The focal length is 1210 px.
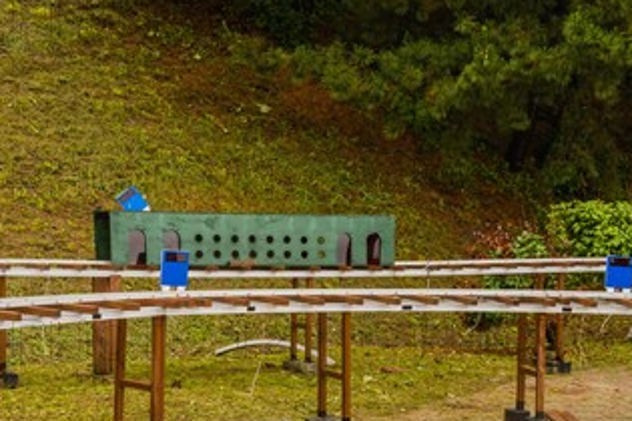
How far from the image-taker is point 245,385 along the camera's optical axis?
12879 mm

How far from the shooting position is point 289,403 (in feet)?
39.3

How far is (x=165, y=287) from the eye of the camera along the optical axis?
9539mm

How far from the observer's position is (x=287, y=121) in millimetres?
23379

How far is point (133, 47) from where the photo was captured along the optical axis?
2398 centimetres

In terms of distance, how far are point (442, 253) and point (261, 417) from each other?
10161mm

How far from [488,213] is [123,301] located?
596 inches

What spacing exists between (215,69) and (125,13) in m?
2.45

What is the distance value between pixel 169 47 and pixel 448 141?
20.0 feet

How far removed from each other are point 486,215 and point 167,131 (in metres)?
6.18

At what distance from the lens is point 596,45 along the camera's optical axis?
18.8 meters

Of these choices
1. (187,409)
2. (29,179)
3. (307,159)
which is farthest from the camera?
(307,159)

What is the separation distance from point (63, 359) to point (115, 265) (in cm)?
274

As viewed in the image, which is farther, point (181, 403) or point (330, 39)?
point (330, 39)

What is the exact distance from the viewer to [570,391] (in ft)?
44.6

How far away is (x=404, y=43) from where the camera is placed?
2164cm

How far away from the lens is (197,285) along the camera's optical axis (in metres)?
17.1

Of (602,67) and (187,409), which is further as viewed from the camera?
(602,67)

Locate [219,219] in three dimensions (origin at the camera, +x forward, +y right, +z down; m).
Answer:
(12.02, -0.96, 0.09)

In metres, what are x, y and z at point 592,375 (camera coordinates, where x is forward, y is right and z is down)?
(14.95, 3.33, 2.00)

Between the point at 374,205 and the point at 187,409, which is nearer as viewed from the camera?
the point at 187,409

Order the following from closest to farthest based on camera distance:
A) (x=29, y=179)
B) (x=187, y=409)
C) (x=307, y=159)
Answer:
(x=187, y=409) < (x=29, y=179) < (x=307, y=159)

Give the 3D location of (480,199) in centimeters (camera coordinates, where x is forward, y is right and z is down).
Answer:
(2345, 312, -21)
